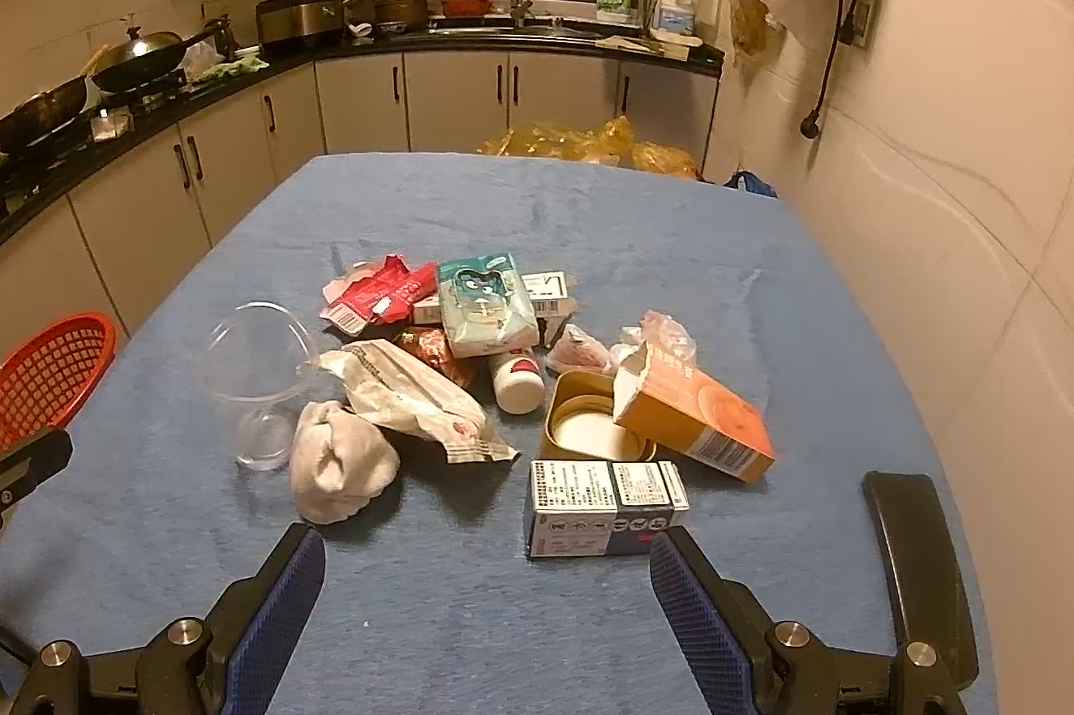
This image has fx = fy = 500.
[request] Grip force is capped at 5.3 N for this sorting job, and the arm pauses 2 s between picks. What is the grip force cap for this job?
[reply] 5.3 N
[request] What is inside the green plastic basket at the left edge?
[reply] The basket at the left edge is red, not green, and its contents can't be seen.
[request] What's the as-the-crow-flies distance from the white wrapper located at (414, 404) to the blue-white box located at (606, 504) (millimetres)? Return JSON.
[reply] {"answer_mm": 119}
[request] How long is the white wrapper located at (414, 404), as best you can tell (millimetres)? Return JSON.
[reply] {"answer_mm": 126}
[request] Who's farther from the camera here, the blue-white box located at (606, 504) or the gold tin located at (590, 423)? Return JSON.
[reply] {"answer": "gold tin"}
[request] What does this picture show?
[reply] A gripper's two jaws face a pile of boxes, wrappers and containers on a cloth-covered table in a kitchen.
